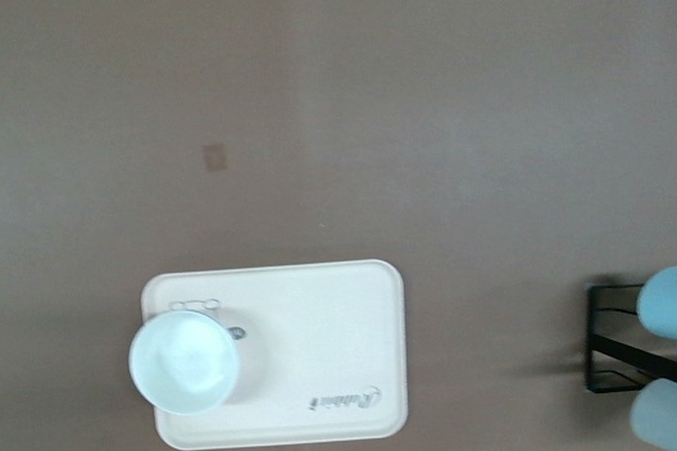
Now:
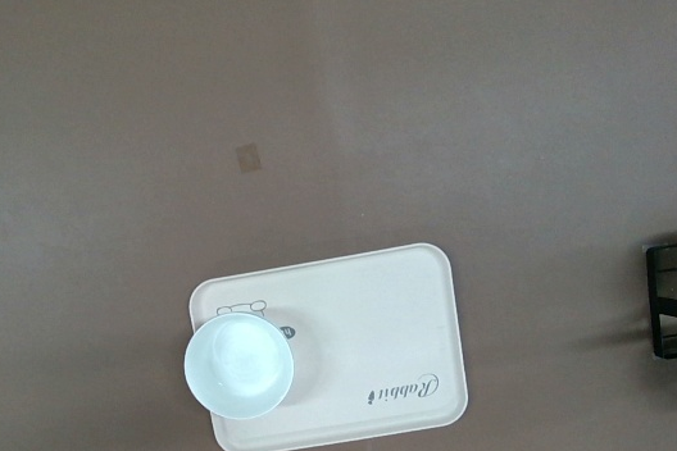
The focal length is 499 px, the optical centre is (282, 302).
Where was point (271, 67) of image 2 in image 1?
[246, 69]
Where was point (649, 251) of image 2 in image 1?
[591, 290]
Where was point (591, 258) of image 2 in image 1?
[537, 290]
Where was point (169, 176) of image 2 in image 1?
[134, 166]
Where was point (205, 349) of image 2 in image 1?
[153, 343]
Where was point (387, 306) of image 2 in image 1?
[338, 317]
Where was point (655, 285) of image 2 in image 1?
[593, 322]
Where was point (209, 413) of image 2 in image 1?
[152, 405]
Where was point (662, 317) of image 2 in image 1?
[595, 353]
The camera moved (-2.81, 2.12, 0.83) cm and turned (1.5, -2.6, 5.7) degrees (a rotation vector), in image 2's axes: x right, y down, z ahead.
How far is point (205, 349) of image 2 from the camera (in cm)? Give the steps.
Match in image 1: (153, 343)
Lens distortion: small
Corrected for the turn = (153, 343) rotated by (-1.5, 2.6, -5.7) degrees = (182, 367)
Parallax in x = 182 − 205 = -23 px
Pixels from centre = 182 − 282 = -100 px
Depth = (focal length × move right − pixels from centre × move ahead) ÷ parallax = (499 × (-2.81) − (-100) × 0.83) ÷ (-23) = (-1402.19 − (-83)) ÷ (-23) = -1319.19 ÷ (-23) = 57.4 cm
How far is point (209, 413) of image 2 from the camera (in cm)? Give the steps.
Match in image 1: (152, 405)
Lens distortion: small
Corrected for the turn = (152, 405) rotated by (-1.5, 2.6, -5.7) degrees = (187, 429)
Parallax in x = 187 − 209 = -22 px
Pixels from centre = 187 − 282 = -95 px
Depth = (focal length × move right − pixels from centre × move ahead) ÷ parallax = (499 × (-2.81) − (-95) × 0.83) ÷ (-22) = (-1402.19 − (-78.85)) ÷ (-22) = -1323.34 ÷ (-22) = 60.2 cm
